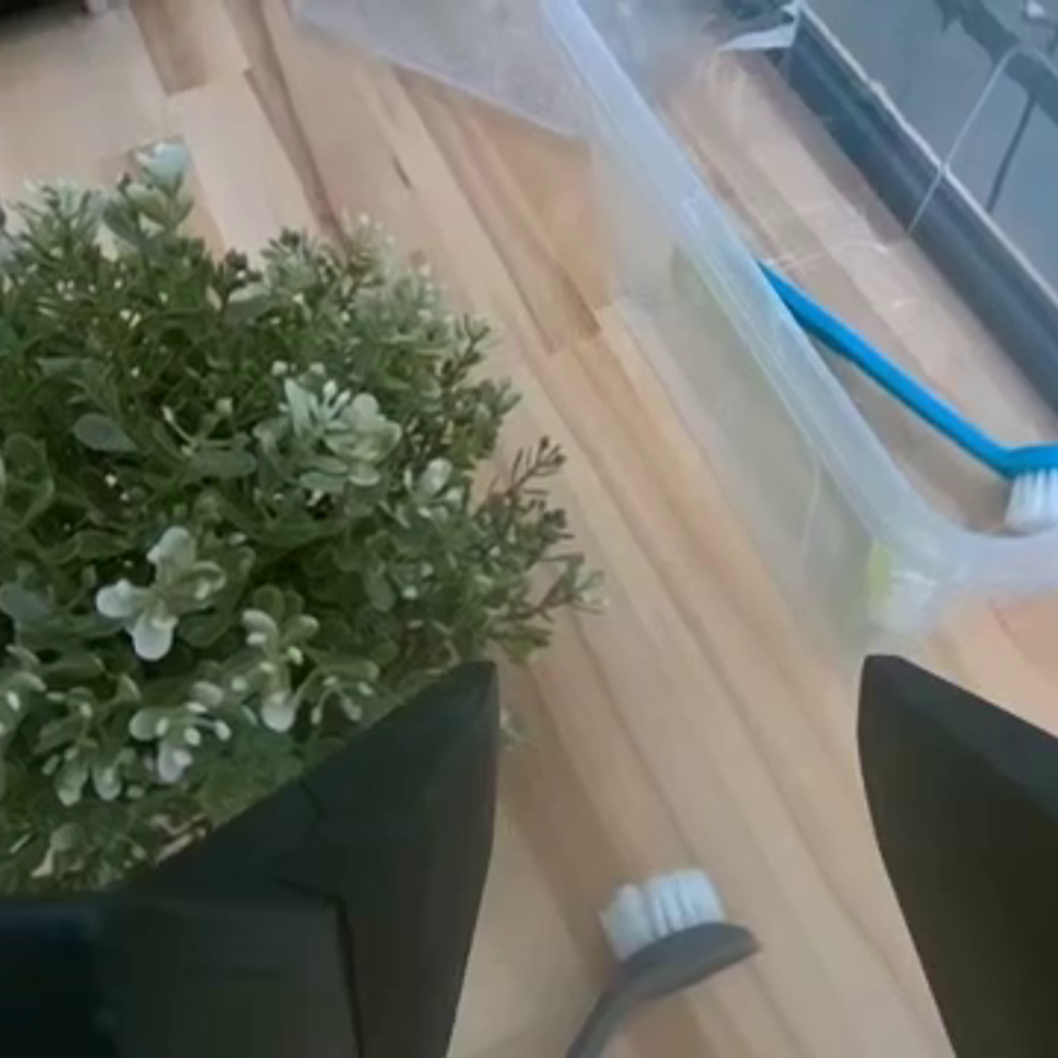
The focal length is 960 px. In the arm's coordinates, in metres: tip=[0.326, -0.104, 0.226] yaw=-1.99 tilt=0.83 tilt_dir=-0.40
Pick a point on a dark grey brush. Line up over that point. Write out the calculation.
Dark grey brush: at (665, 927)
Going straight down, the gripper lands at: (650, 899)
Gap right in the image ≈ 0.004 m
Gap up in the image ≈ -0.008 m
Image right, in the arm's axes = (cos(yaw), sin(yaw)) = (cos(-1.99), sin(-1.99)) = (-0.407, -0.913)
Image up, in the arm's axes = (-sin(yaw), cos(yaw)) = (0.913, -0.407)
Move = gap right × image right + gap up × image up = 0.004 × (-0.407, -0.913) + (-0.008) × (0.913, -0.407) = (-0.009, 0.000) m
Goal = tip + move = (0.326, -0.104) + (-0.009, 0.000) = (0.317, -0.104) m
Distance to move = √((-0.009)² + 0.000²) = 0.009 m
Already lined up (within 0.02 m)? 0.009 < 0.02, so yes
